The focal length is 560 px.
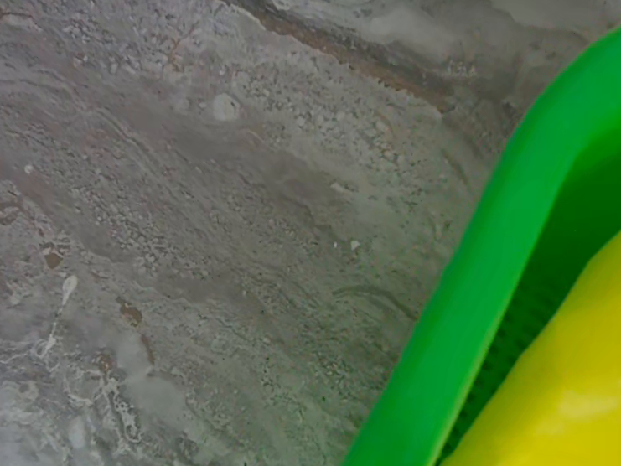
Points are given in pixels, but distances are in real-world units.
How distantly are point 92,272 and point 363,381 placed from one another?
108 millimetres

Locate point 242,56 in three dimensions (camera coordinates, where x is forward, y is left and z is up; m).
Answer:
(0.223, 0.027, 0.062)

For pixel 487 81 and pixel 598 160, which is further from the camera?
pixel 487 81

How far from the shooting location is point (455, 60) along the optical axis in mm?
233

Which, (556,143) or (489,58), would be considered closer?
(556,143)

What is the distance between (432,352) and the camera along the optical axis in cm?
11.9

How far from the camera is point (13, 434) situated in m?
0.192

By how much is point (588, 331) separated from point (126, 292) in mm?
151

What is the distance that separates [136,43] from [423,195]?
12.3 centimetres

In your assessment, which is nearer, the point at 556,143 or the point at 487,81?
the point at 556,143

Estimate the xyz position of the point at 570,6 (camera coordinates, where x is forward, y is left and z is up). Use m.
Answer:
(0.242, -0.104, 0.084)

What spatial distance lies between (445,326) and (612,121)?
0.063 metres

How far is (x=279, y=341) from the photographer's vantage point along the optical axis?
208 mm

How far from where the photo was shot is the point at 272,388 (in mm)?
205

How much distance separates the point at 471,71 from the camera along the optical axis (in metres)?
0.233

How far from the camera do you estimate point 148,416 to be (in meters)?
0.199

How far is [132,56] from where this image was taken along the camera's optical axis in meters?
0.218

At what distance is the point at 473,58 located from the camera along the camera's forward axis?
0.234 meters

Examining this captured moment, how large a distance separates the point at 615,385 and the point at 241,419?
123 mm

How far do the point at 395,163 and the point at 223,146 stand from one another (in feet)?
0.219

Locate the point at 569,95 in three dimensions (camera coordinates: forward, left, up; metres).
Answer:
(0.133, -0.058, 0.028)
